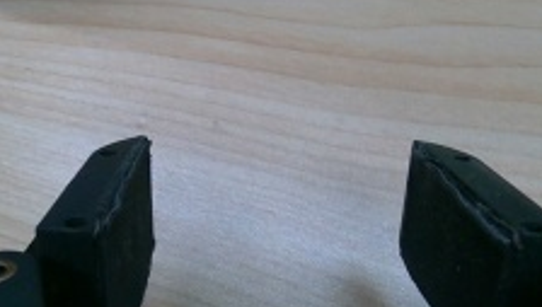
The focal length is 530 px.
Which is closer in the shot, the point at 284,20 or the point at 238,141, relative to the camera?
the point at 238,141

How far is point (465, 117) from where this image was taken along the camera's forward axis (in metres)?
0.146

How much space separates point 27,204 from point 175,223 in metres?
0.037

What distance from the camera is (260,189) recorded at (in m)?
0.131

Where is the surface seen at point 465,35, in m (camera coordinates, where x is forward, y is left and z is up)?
(0.162, -0.058, 0.036)

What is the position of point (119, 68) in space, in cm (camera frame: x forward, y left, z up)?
(14.8, 4.3, 2.4)

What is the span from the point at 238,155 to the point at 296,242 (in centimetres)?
2.8

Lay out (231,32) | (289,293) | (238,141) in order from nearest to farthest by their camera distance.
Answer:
(289,293), (238,141), (231,32)

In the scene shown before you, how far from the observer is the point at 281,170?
0.439 ft

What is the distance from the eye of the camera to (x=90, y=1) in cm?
16.2

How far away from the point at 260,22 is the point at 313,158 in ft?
0.163

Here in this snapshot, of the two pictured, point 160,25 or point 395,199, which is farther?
point 160,25

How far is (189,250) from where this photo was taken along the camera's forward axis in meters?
0.121

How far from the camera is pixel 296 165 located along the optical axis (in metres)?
0.135

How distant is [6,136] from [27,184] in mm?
17

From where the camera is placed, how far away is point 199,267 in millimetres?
119

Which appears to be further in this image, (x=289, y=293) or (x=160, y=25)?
(x=160, y=25)

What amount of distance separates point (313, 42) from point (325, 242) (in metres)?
0.063

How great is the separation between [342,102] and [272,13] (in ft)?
0.127

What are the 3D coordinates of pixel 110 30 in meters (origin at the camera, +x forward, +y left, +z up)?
(0.156, 0.049, 0.037)

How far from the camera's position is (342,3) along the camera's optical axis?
0.166 meters

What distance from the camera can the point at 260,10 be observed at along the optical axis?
163 mm

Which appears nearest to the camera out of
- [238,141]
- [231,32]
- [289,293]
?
[289,293]
